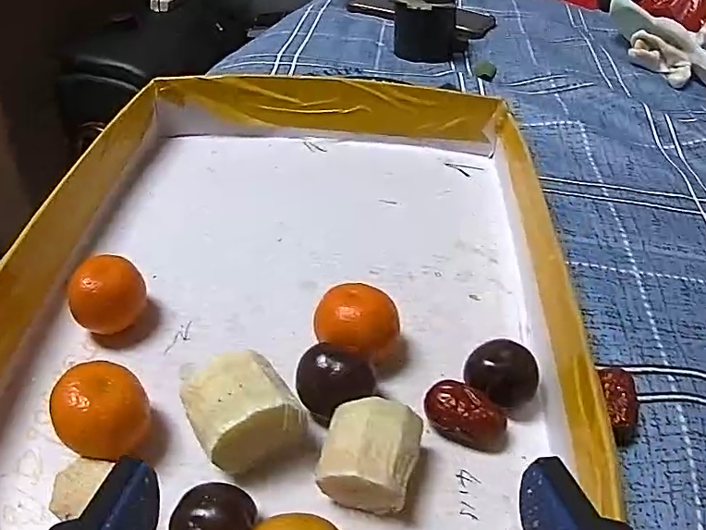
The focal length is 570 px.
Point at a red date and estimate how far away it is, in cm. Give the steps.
Pixel: (466, 415)
Endpoints: (428, 392), (498, 440)
Apparent size = √((498 − 428)² + (440 − 392)²) = 85 px
Physical size ≈ 3.1 cm
Depth = focal length × physical size ÷ apparent size = 570 × 3.1 ÷ 85 = 20.8 cm
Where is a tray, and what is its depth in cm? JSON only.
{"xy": [558, 284], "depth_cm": 21.4}
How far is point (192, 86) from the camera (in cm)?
33.5
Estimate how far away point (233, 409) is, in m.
0.177
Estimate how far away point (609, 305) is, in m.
0.257
